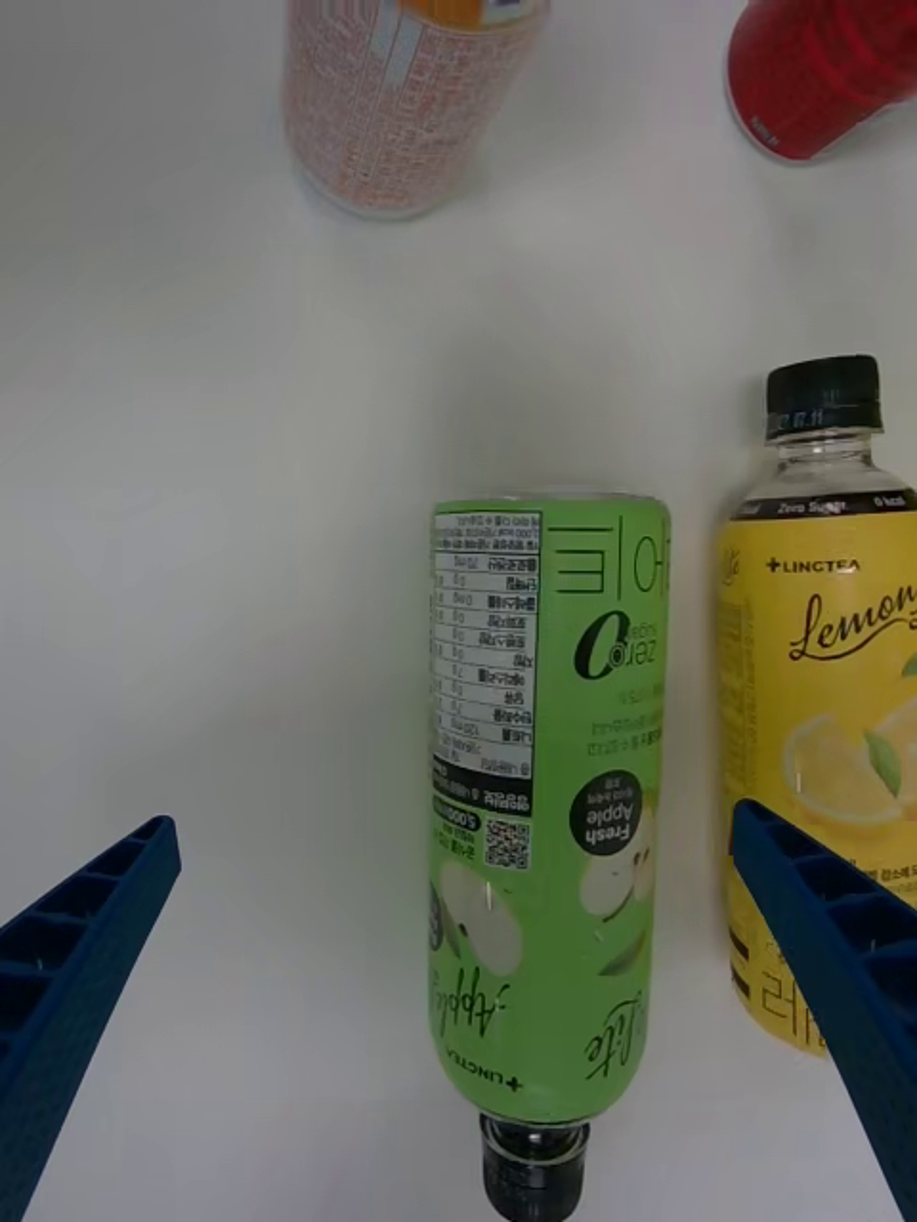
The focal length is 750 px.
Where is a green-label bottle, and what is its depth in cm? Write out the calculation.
Pixel: (553, 841)
Endpoints: (430, 856), (654, 857)
Apparent size = √((654 - 430)² + (857 - 856)²) = 224 px
Real size ≈ 5.8 cm
Distance from the camera = focal length × real size / apparent size = 750 × 5.8 / 224 = 19.4 cm
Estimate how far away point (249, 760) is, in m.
0.221
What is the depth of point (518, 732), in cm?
17.8
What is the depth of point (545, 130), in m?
0.223
